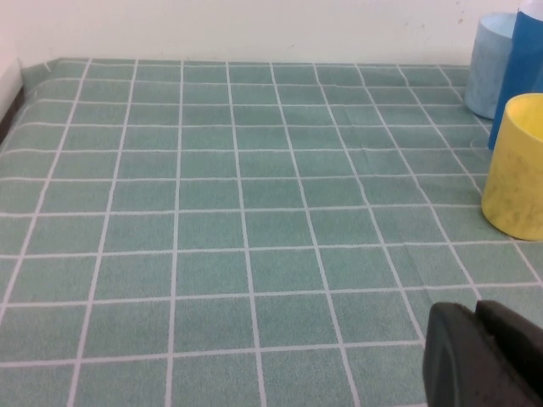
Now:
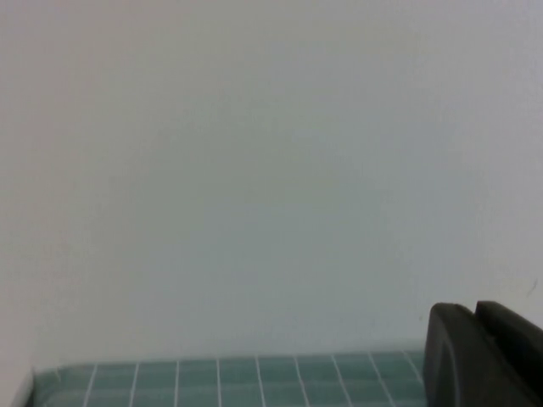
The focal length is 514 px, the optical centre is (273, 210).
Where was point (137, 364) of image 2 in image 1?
[136, 60]
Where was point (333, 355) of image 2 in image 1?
[356, 65]
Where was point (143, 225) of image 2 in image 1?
out of view
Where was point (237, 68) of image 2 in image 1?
out of view
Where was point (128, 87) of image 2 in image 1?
out of view
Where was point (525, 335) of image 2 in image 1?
on the gripper
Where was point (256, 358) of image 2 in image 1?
[270, 63]
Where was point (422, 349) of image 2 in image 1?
[457, 62]
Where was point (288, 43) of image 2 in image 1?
out of view
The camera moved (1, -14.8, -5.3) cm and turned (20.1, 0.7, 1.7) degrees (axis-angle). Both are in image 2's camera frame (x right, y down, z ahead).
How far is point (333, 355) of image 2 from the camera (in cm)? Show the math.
Same point in image 1: (356, 65)
Lens distortion: small
Corrected for the turn = (356, 65) rotated by (-20.1, -0.7, -1.7) degrees = (345, 247)
Parallax in y = 247 − 355 = -108 px
Pixels from centre = 247 − 210 = 37 px
Depth = (focal length × move down − pixels from centre × move ahead) ÷ parallax = (514 × (-14.8) − 37 × (-5.3)) ÷ (-108) = (-7607.2 − (-196.1)) ÷ (-108) = -7411.1 ÷ (-108) = 68.6 cm
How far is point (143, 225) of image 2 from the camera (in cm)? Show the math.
Same point in image 1: out of view, so can't triangulate
Depth by eye ≈ 58.2 cm
